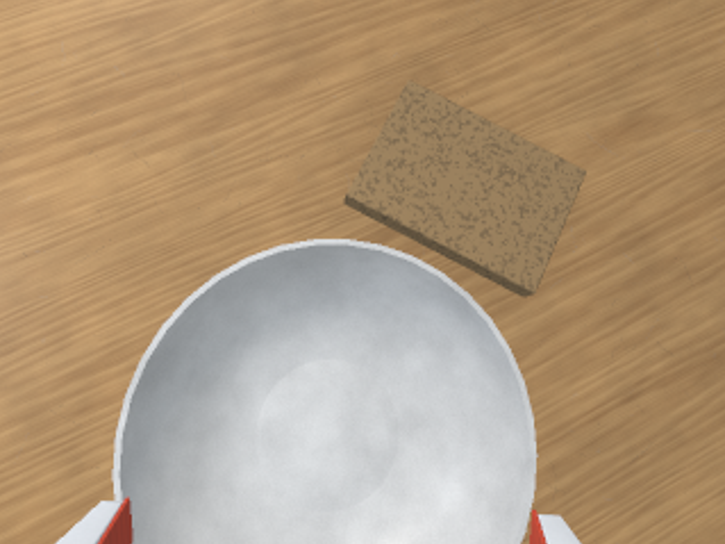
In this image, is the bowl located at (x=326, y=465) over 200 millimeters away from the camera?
yes
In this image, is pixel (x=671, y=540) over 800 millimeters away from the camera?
no
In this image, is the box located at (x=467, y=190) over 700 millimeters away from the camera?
no
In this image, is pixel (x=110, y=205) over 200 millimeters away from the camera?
yes
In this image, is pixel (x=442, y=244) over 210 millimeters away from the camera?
yes
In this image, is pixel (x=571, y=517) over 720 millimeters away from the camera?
no
